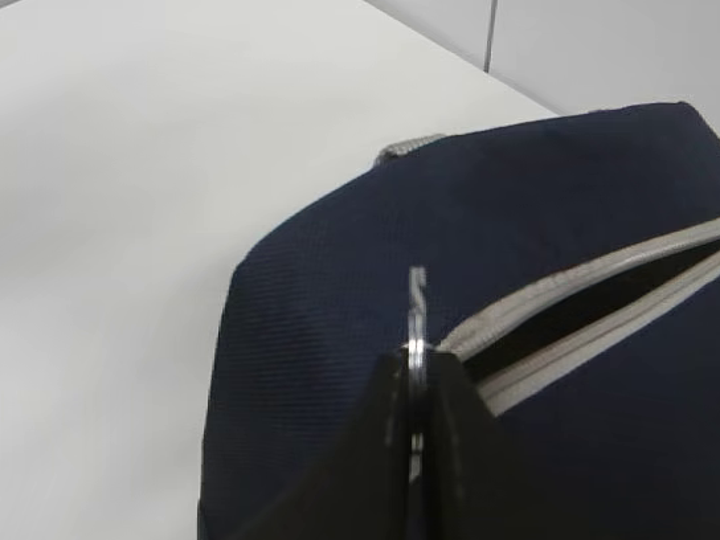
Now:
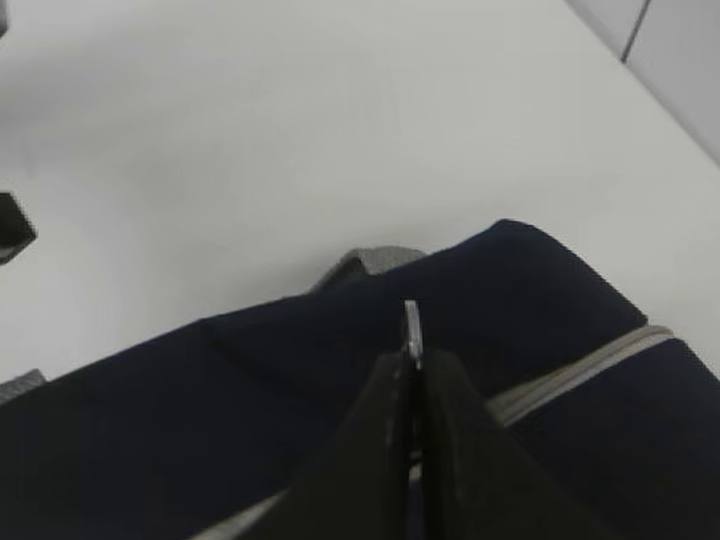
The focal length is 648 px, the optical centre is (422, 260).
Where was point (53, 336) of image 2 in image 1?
[59, 425]
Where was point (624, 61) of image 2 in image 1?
[486, 69]
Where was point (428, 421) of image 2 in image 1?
on the gripper
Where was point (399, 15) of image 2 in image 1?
[290, 78]
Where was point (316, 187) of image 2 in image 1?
[266, 231]
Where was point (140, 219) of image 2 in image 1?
[110, 301]
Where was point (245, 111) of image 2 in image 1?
[178, 187]
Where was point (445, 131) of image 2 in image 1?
[364, 159]
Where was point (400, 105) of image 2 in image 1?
[317, 148]
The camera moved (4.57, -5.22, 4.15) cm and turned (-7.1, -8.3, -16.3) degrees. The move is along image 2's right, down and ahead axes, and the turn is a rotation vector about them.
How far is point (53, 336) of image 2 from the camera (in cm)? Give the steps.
Match in image 1: (59, 425)
Lens distortion: small
With the camera's turn undone = (59, 425) rotated by (7.1, 8.3, 16.3) degrees = (159, 248)
Disparity in x = 159 - 53 = 106 px
Pixels from centre = 159 - 422 = -263 px
Depth = (focal length * move right - pixels from centre * move ahead) / disparity = (648 * 4.57 - (-263) * 4.15) / 106 = (2961.36 - (-1091.45)) / 106 = 4052.81 / 106 = 38.2 cm
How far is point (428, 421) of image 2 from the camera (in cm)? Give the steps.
Match in image 1: it moves with the camera, so can't triangulate
Depth by eye: about 9.7 cm
